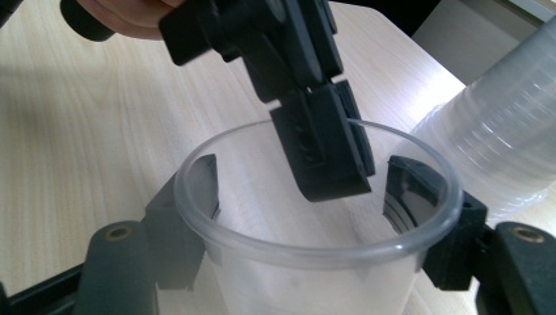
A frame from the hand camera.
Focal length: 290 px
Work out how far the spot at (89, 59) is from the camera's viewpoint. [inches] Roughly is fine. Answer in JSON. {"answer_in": 9}
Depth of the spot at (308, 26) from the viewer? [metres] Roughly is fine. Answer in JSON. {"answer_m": 0.12}
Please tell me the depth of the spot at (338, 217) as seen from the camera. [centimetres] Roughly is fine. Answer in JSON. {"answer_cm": 20}
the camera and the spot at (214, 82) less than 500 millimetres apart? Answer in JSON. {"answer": true}
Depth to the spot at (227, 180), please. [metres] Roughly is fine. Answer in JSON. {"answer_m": 0.12}
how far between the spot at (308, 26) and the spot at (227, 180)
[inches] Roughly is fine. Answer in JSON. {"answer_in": 3}
